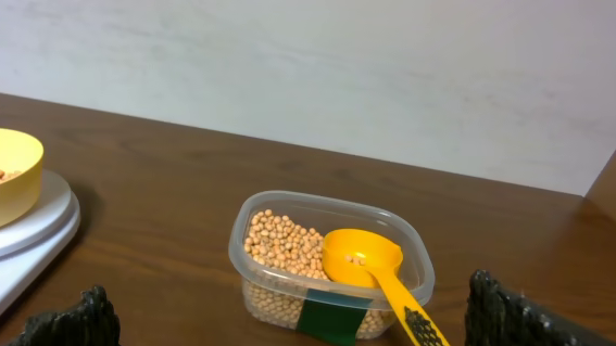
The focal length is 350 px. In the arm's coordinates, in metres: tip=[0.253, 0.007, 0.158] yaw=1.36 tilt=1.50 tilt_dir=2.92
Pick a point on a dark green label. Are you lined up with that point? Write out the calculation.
Dark green label: at (330, 319)
Where the gripper would land if it went straight down: below the image
Offset right in the image ≈ 0.057 m
Offset up in the image ≈ 0.122 m
Image right, in the arm's axes = (cos(yaw), sin(yaw)) = (cos(1.36), sin(1.36)) = (0.209, 0.978)
Image up, in the arm's axes = (-sin(yaw), cos(yaw)) = (-0.978, 0.209)
Move = offset right · image right + offset up · image up = 0.057 · (0.209, 0.978) + 0.122 · (-0.978, 0.209) = (-0.107, 0.081) m
Target = tip + move = (0.253, 0.007) + (-0.107, 0.081) = (0.146, 0.088) m
Distance to move = √((-0.107)² + 0.081²) = 0.134 m
Lined up (within 0.02 m)? 0.134 ≥ 0.02, so no
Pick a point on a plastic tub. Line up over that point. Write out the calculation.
Plastic tub: at (253, 230)
Where the gripper would land if it went straight down: below the image
Offset right in the image ≈ -0.010 m
Offset up in the image ≈ 0.181 m
Image right, in the arm's axes = (cos(yaw), sin(yaw)) = (cos(1.36), sin(1.36)) = (0.209, 0.978)
Image up, in the arm's axes = (-sin(yaw), cos(yaw)) = (-0.978, 0.209)
Move = offset right · image right + offset up · image up = -0.010 · (0.209, 0.978) + 0.181 · (-0.978, 0.209) = (-0.179, 0.028) m
Target = tip + move = (0.253, 0.007) + (-0.179, 0.028) = (0.074, 0.035) m
Distance to move = √((-0.179)² + 0.028²) = 0.181 m
Lined up before moving (within 0.02 m)? 0.181 ≥ 0.02, so no
